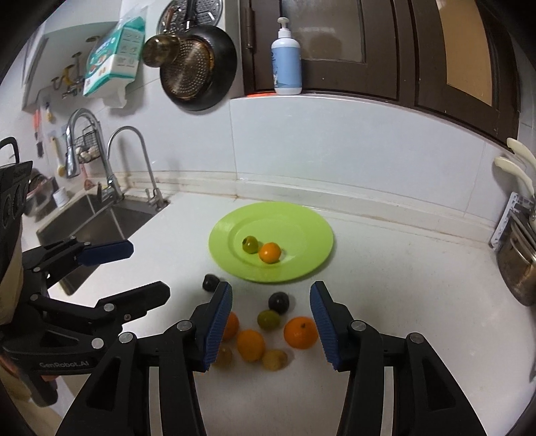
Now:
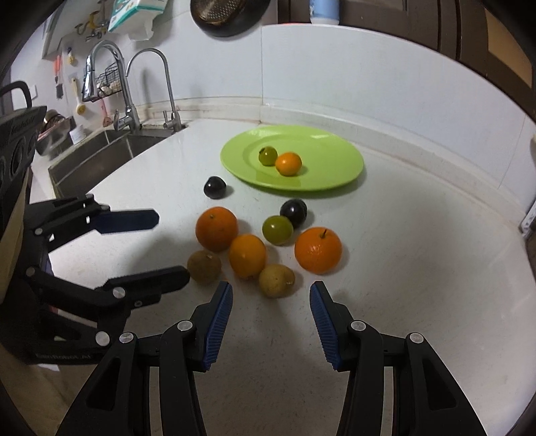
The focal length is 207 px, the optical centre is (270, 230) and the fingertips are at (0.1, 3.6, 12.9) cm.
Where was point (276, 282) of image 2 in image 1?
[274, 361]
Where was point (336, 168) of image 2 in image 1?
[311, 248]
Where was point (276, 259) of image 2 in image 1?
[271, 345]
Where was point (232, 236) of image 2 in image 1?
[236, 331]
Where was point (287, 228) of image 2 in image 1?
[276, 319]
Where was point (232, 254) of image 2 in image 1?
[239, 346]
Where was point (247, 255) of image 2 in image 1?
[250, 346]
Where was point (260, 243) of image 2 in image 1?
[258, 335]
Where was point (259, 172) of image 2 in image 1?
[245, 262]
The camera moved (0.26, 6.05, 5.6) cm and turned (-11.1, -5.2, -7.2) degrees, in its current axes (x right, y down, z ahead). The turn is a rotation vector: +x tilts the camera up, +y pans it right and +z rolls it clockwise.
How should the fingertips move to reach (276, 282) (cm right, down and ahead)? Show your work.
Same point in image 1: (274, 361)
Lens distortion: too large to triangulate
Estimated depth ≈ 14.5 cm
Right of the camera = (x - centre x) · depth / focal length = (276 - 270) · 14.5 / 207 = 0.4 cm
Down from the camera = (y - centre y) · depth / focal length = (282 - 230) · 14.5 / 207 = 3.6 cm
Offset = (right, down, depth) - fingertips = (0.4, 3.6, 14.5) - (0.1, 3.6, 12.9) = (0.3, 0.0, 1.6) cm
Between the fingers? no
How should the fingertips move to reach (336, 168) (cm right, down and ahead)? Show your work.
Same point in image 1: (311, 248)
Lens distortion: too large to triangulate
Estimated depth ≈ 27.1 cm
Right of the camera ≈ 9.3 cm
Down from the camera ≈ -8.7 cm
Offset = (right, down, depth) - fingertips = (9.3, -8.7, 27.1) - (0.1, 3.6, 12.9) = (9.2, -12.3, 14.2) cm
Between the fingers? no
